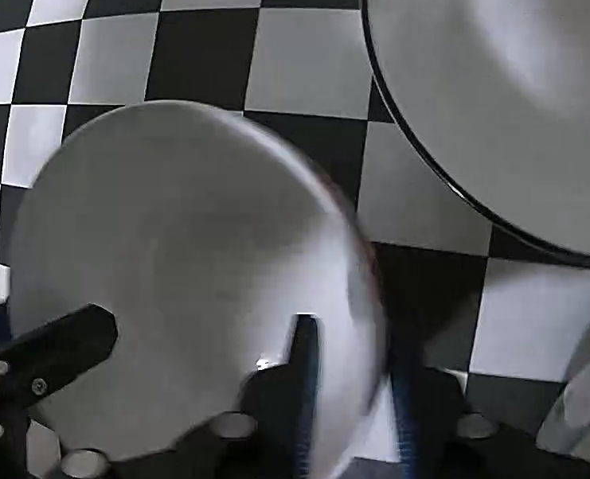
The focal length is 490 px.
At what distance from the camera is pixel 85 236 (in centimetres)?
16.2

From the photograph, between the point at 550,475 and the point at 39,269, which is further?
the point at 39,269

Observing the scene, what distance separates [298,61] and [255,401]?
0.119 meters

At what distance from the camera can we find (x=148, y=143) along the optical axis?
0.150 m

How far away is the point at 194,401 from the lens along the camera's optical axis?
0.560 feet

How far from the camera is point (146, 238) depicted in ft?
0.571

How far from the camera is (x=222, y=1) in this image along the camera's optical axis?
168 millimetres

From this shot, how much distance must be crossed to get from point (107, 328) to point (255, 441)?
109 mm

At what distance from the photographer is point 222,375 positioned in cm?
17.5

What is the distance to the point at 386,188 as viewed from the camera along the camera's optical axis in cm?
15.9

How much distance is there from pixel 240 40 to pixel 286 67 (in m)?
0.022

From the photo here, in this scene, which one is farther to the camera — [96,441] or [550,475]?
[96,441]

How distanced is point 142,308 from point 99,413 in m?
0.043

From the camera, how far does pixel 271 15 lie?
0.536 feet

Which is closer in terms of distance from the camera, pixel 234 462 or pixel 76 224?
pixel 234 462

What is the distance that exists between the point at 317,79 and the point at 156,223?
3.00 inches

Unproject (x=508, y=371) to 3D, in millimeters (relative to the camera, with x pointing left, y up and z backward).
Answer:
(-71, -46, -150)

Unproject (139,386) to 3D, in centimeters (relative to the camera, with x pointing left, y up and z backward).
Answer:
(5.8, -5.4, -17.0)

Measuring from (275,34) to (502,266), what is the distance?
4.42 inches

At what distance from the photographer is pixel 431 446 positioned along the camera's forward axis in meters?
0.071

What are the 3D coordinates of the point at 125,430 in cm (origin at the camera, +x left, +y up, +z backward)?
(6.1, -6.8, -15.7)
